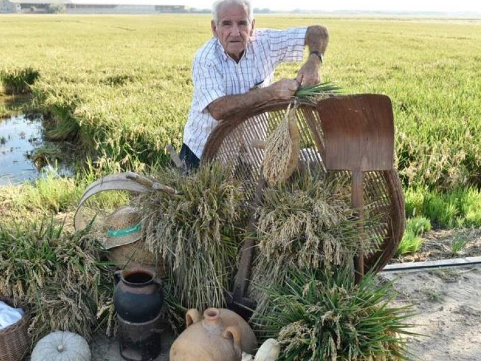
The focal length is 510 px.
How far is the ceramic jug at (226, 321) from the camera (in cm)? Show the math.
Edge pixels: (187, 311), (257, 345)
Real span ~ 41.8 cm
Span in the image = sqrt((257 - 187)**2 + (345 - 311)**2) = 78 px
Depth = focal length * real span / span in the image = 510 * 41.8 / 78 = 273.3 cm
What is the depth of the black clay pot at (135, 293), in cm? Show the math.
Edge pixels: (138, 269), (138, 323)
Real span ~ 29.5 cm
Span in the image = 323 - 269 = 54 px
Depth = focal length * real span / span in the image = 510 * 29.5 / 54 = 278.6 cm
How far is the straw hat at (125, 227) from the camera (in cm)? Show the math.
Edge pixels: (123, 206), (123, 245)
Real span ~ 24.1 cm
Span in the image = 245 - 206 = 39 px
Depth = focal length * real span / span in the image = 510 * 24.1 / 39 = 315.2 cm
